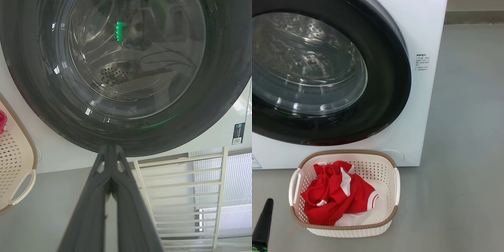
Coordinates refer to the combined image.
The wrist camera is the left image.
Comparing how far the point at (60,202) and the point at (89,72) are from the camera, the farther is the point at (60,202).
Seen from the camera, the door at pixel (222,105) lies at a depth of 35.0 cm.
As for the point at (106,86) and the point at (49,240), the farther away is the point at (49,240).
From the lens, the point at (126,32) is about 35.3 cm away.
